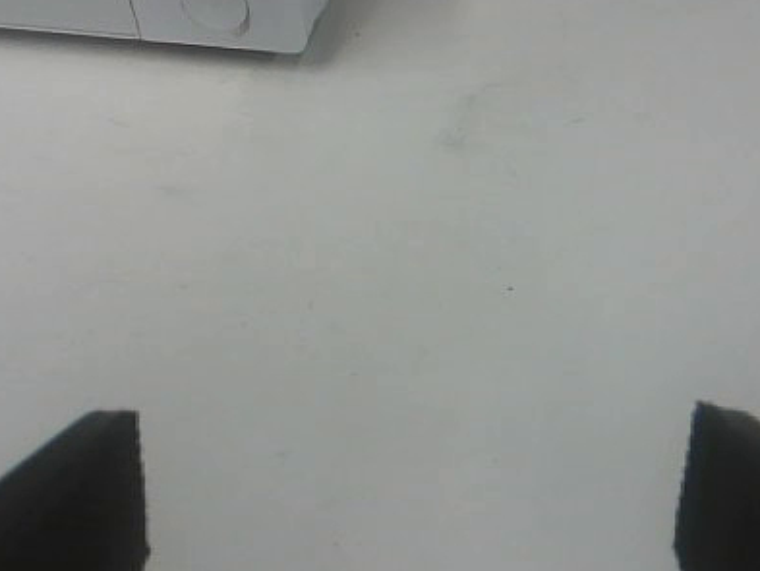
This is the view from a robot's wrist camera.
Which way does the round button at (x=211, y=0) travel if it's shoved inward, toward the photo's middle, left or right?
Right
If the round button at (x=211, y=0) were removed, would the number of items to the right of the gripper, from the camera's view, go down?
No
